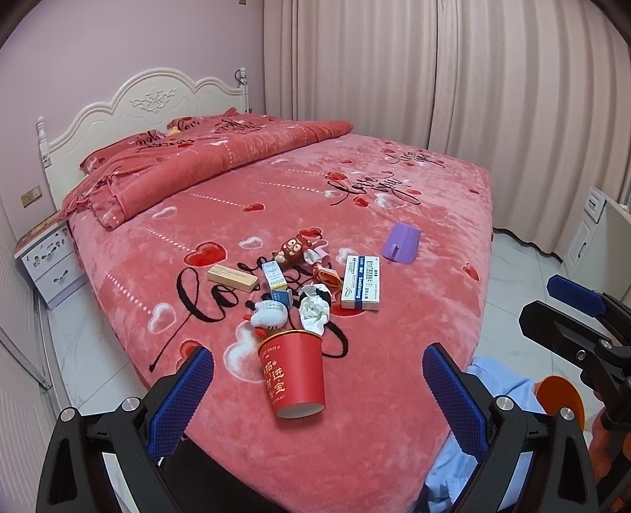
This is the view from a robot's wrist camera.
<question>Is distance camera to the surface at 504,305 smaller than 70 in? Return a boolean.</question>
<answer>True</answer>
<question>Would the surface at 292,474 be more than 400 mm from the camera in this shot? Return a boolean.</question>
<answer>False</answer>
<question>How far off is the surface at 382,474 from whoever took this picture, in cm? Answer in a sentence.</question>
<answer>The surface at 382,474 appears at a camera distance of 19.2 cm.</answer>
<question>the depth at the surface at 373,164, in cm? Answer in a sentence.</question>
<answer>The surface at 373,164 has a depth from the camera of 107.6 cm.</answer>
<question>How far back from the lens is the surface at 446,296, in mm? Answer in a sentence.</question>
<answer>The surface at 446,296 appears at a camera distance of 411 mm.</answer>
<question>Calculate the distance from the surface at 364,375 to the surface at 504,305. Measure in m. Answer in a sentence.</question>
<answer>Measured point to point, the surface at 364,375 and the surface at 504,305 are 1.212 m apart.</answer>
